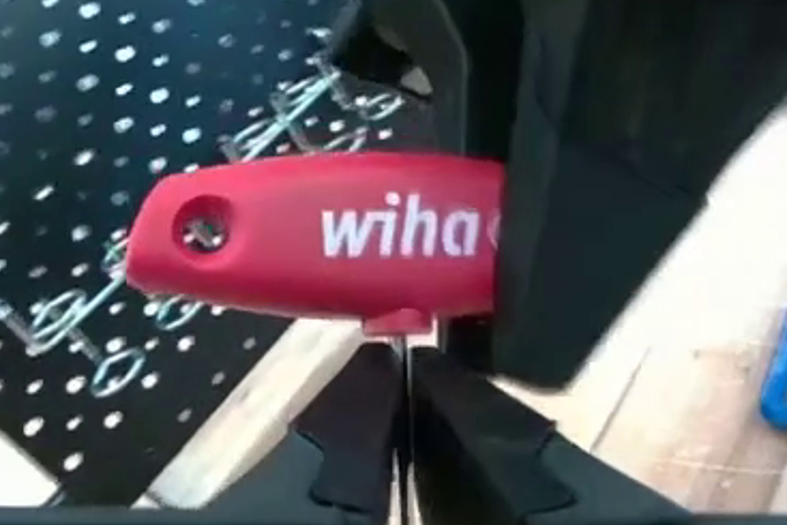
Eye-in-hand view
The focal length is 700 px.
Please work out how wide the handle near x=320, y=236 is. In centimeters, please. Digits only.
2.5
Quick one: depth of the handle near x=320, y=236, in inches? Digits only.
4.0
